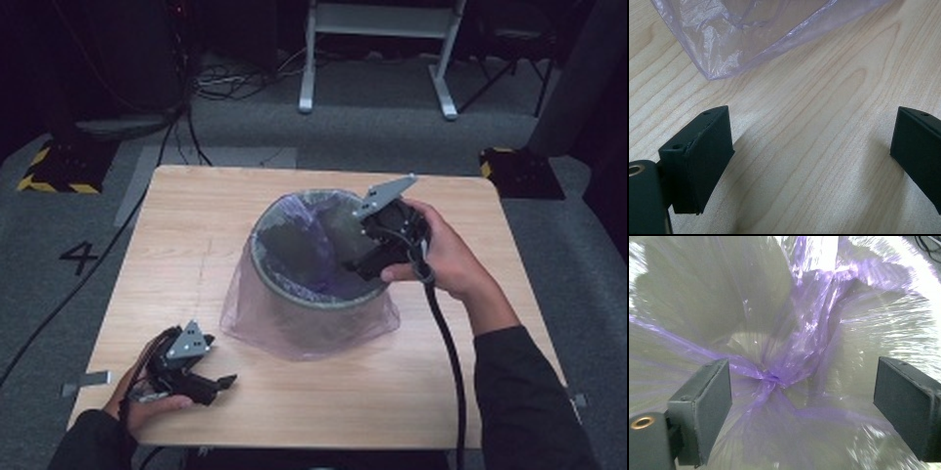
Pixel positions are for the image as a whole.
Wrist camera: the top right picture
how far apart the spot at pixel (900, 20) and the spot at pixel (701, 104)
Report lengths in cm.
Estimated: 13.7 cm.
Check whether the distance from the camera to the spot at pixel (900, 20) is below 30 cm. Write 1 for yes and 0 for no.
1
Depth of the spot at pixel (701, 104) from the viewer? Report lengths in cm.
Roughly 11.6 cm from the viewpoint.
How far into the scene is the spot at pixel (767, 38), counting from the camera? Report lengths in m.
0.134 m.
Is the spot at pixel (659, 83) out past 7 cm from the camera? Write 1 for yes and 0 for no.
1
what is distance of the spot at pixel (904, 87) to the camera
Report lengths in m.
Roughly 0.115 m from the viewpoint.
